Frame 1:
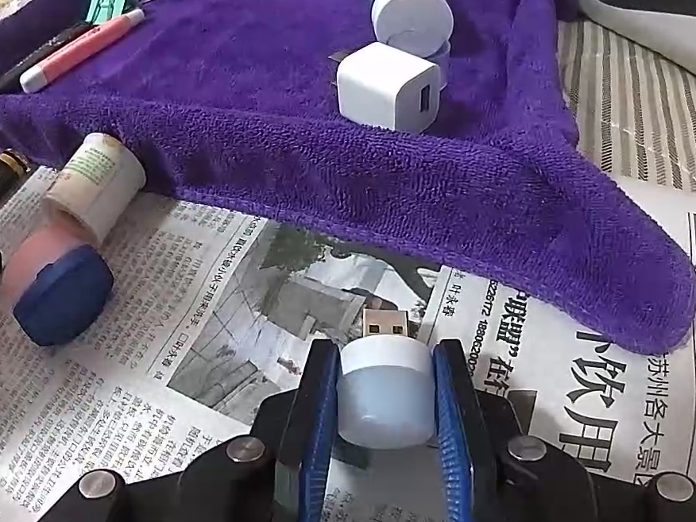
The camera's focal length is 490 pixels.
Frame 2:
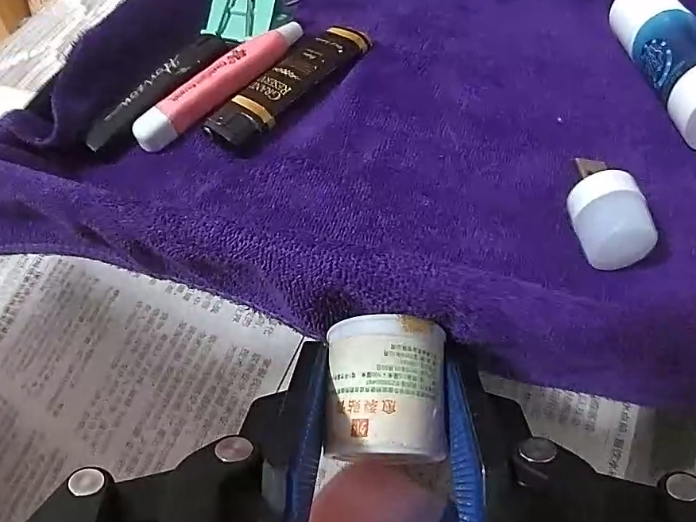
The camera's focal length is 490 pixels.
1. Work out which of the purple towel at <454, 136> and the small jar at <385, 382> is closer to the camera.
The small jar.
